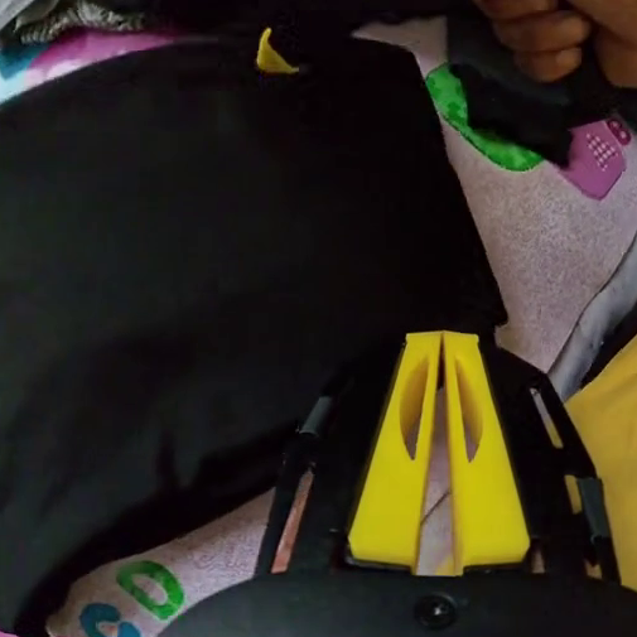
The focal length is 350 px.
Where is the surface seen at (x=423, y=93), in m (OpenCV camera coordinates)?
(0.069, -0.175, 0.236)

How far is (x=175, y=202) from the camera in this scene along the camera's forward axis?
20.5 cm

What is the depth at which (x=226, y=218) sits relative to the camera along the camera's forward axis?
0.669ft

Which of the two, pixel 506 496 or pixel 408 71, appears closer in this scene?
pixel 506 496

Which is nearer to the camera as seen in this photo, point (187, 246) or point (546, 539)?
point (546, 539)

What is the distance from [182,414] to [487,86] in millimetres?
401

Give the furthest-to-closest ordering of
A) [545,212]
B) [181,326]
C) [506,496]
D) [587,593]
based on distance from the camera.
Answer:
[545,212] > [181,326] > [506,496] > [587,593]

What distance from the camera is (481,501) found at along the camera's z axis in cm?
6.2

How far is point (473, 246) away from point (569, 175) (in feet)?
0.725

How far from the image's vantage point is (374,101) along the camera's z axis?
0.751 ft

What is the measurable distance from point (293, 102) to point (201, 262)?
12.2 centimetres

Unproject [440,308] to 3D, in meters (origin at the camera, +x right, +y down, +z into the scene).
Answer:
(0.076, -0.007, 0.213)

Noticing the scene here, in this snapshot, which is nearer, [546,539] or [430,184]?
[546,539]

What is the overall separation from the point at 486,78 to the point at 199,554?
0.500 metres

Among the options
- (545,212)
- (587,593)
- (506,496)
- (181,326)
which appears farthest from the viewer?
(545,212)

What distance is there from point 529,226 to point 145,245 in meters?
0.318

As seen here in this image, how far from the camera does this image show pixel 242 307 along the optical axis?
200 millimetres

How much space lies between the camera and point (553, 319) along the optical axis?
0.280m

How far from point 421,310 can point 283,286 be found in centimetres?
8.4

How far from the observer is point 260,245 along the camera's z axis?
0.667 feet

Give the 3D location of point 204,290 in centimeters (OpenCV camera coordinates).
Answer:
(-6.4, -1.6, 19.9)

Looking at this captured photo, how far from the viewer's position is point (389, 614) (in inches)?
1.66

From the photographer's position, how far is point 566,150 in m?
0.308
